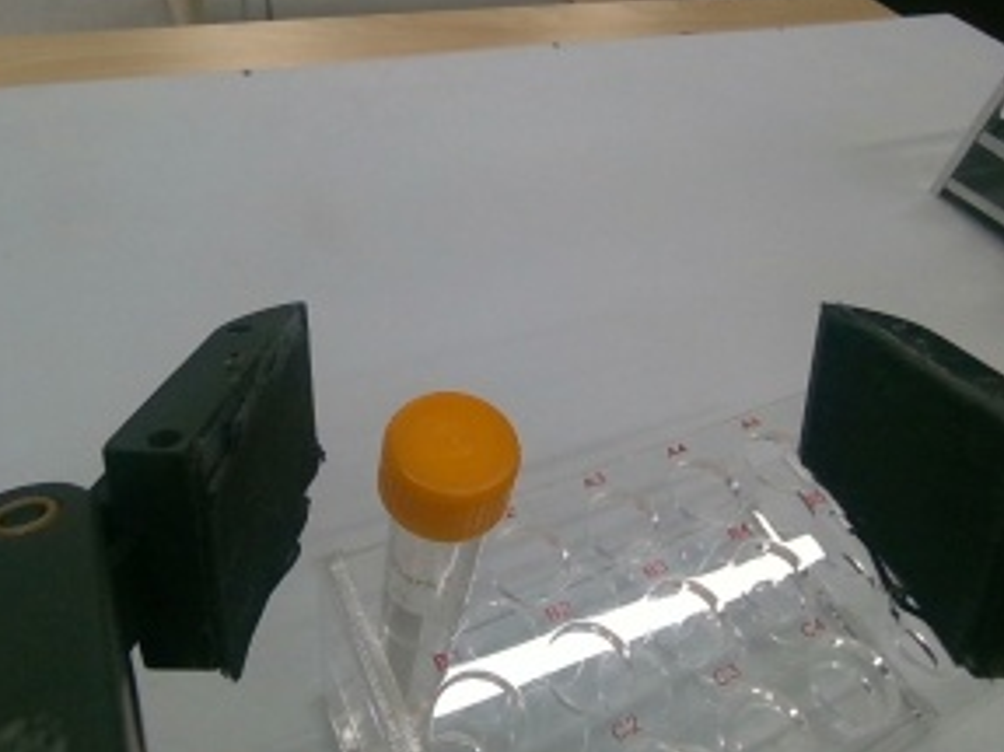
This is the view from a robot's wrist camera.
[request] How wide does the orange cap at 449,456 measure, in centimetres? Format: JSON
[reply] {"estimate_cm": 1.9}
